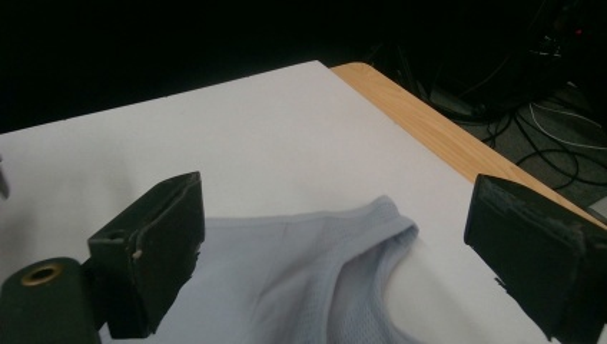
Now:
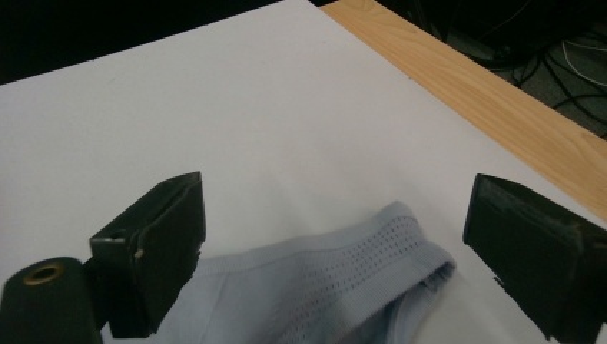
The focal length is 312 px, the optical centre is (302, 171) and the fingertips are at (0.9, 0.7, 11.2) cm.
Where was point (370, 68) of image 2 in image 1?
[367, 115]
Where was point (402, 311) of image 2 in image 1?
[385, 255]
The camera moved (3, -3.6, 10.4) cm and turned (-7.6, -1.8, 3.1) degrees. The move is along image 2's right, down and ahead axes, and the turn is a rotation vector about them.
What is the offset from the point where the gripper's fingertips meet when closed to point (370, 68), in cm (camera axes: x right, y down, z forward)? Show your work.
Match in image 1: (367, 115)
Lens distortion: small
Without the rotation = (367, 115) rotated by (7.6, 1.8, -3.1) degrees = (375, 67)
Parallax in x = 375 - 370 = 5 px, too small to triangulate
Estimated depth ~ 29.8 cm
Right of the camera = (x - centre x) * depth / focal length = (370 - 302) * 29.8 / 312 = 6.5 cm
Down from the camera = (y - centre y) * depth / focal length = (68 - 171) * 29.8 / 312 = -9.8 cm
From the fingertips = (right, down, depth) - fingertips = (6.5, -9.8, 29.8) - (0.9, 0.7, 11.2) = (5.6, -10.5, 18.6) cm
Would closing now pinch that exact spot? no
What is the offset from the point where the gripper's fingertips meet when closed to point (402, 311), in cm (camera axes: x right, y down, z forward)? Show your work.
Match in image 1: (385, 255)
Lens distortion: small
Without the rotation = (385, 255) rotated by (7.6, 1.8, -3.1) degrees = (397, 208)
Parallax in y = 208 - 311 = -103 px
Pixels from centre = 208 - 171 = 37 px
Depth = (focal length * move down - pixels from centre * move ahead) / parallax = (312 * (-3.6) - 37 * 10.4) / (-103) = (-1123.2 - 384.8) / (-103) = -1508 / (-103) = 14.6 cm
Right of the camera = (x - centre x) * depth / focal length = (402 - 302) * 14.6 / 312 = 4.7 cm
Down from the camera = (y - centre y) * depth / focal length = (311 - 171) * 14.6 / 312 = 6.6 cm
From the fingertips = (right, down, depth) - fingertips = (4.7, 6.6, 14.6) - (0.9, 0.7, 11.2) = (3.8, 5.9, 3.4) cm
Would closing now pinch that exact spot? no
